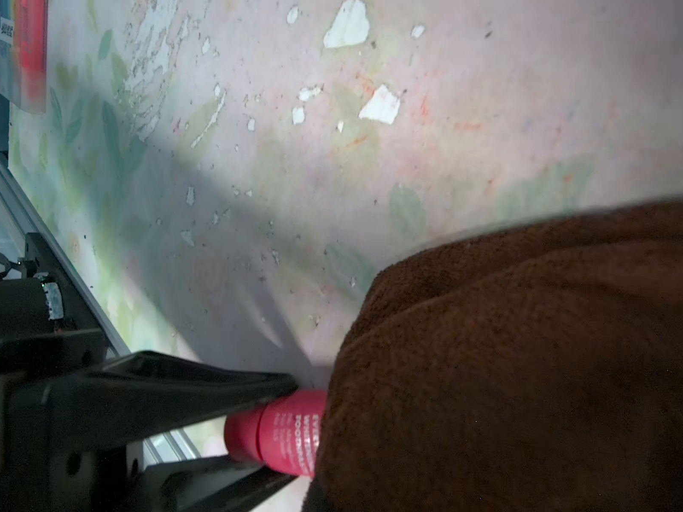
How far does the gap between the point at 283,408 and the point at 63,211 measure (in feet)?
1.140

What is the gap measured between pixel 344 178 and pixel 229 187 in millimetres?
75

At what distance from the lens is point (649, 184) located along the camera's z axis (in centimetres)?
7.7

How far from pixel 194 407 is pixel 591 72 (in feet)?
0.534

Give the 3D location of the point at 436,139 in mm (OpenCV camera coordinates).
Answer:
(34, -39, 104)

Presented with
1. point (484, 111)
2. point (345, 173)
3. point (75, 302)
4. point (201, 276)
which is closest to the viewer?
point (484, 111)

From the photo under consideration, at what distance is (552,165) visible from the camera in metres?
0.087

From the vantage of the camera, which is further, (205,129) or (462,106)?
(205,129)

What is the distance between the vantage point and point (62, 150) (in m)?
0.299

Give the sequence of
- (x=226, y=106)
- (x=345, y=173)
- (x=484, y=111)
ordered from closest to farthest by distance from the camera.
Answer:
(x=484, y=111) → (x=345, y=173) → (x=226, y=106)

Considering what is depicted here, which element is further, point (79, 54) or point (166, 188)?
point (79, 54)

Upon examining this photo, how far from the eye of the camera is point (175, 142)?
7.47 inches

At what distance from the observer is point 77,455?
0.086 metres

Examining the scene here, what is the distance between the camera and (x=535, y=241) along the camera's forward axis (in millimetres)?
85

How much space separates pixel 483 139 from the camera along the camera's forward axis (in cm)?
9.7

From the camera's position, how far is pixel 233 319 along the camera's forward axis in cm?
16.8

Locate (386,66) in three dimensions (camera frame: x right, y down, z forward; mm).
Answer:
(18, -68, 113)

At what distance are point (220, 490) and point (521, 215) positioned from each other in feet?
0.468

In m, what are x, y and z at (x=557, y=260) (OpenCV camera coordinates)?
(0.059, 0.001, 0.078)

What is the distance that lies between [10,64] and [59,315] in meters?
0.255

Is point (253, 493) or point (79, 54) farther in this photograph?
point (79, 54)

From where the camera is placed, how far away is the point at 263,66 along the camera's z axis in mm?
146

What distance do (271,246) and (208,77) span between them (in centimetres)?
10.2
